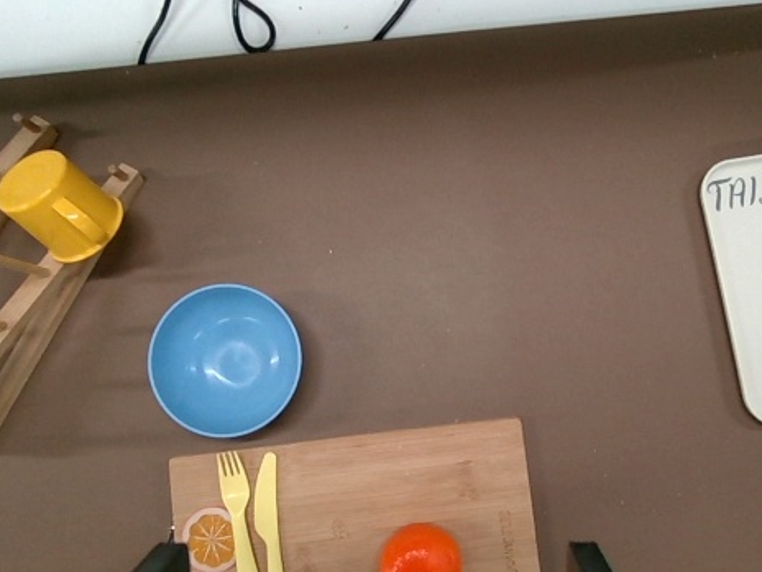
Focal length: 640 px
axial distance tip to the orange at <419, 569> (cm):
34.9
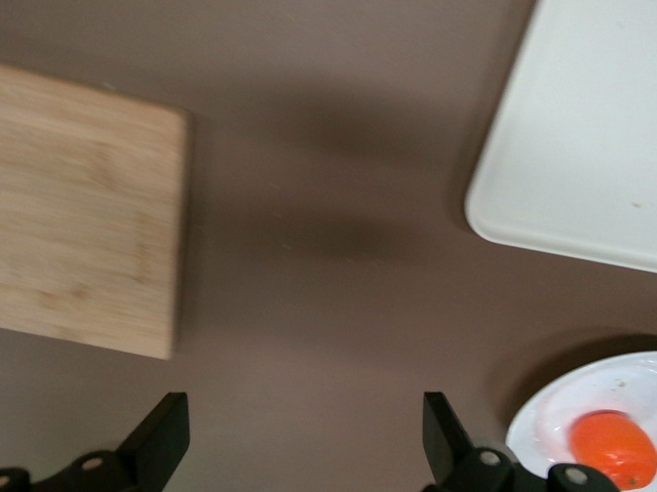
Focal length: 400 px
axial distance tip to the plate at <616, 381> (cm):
22.3
